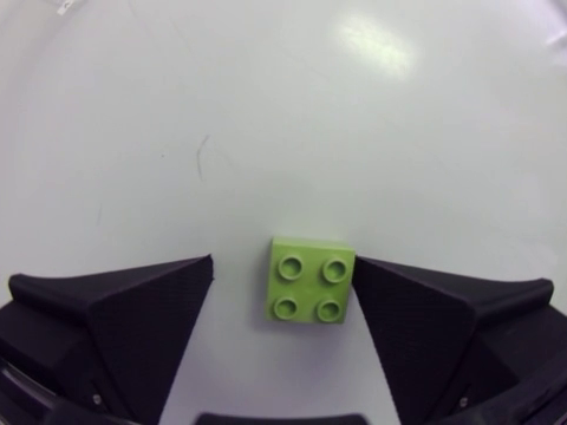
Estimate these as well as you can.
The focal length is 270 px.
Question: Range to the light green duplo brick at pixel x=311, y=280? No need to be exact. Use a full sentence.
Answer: The distance between the lens and the light green duplo brick at pixel x=311, y=280 is 10 centimeters.

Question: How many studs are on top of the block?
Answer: There are four studs.

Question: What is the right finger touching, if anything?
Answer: It seems to touch the green toy brick.

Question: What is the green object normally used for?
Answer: Building toy structures.

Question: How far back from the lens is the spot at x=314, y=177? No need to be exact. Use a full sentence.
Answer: The camera's distance to the spot at x=314, y=177 comes out to 11 centimeters.

